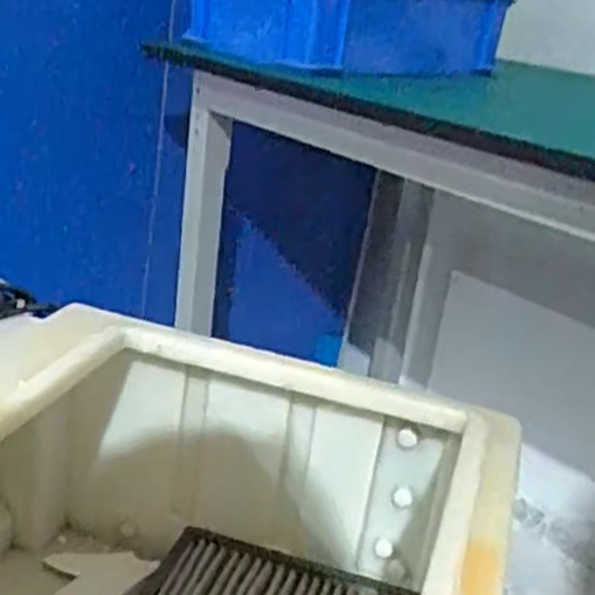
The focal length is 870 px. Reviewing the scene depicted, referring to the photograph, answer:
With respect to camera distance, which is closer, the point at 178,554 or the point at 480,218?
the point at 178,554

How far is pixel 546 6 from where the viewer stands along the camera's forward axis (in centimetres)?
136.5

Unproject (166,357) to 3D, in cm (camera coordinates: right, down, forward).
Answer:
(-9.4, 4.3, 61.6)

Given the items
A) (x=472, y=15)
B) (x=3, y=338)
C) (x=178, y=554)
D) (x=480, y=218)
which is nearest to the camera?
(x=3, y=338)

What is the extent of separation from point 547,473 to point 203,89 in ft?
2.93

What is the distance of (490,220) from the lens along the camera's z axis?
1.41 meters

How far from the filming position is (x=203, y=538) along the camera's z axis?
0.66m

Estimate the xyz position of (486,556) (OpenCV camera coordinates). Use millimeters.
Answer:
(96, 132, 449)

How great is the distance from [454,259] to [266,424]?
2.849 ft

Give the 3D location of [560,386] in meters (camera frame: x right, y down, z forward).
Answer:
(0.442, 0.151, 1.506)

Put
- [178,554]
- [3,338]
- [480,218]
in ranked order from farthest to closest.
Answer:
1. [480,218]
2. [178,554]
3. [3,338]

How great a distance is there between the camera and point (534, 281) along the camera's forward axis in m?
1.46

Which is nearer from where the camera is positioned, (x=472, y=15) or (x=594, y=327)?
(x=472, y=15)

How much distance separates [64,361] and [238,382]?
149 millimetres

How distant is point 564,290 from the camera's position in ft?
4.77

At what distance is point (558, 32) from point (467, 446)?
1.05m

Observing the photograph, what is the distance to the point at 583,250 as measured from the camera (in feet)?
4.62

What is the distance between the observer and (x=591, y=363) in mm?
1474

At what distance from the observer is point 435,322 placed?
1541 mm

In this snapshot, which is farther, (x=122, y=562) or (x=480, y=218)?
(x=480, y=218)

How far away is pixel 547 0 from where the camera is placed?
1359mm

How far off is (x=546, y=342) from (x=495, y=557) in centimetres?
109.1

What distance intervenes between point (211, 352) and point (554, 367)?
1.02 metres
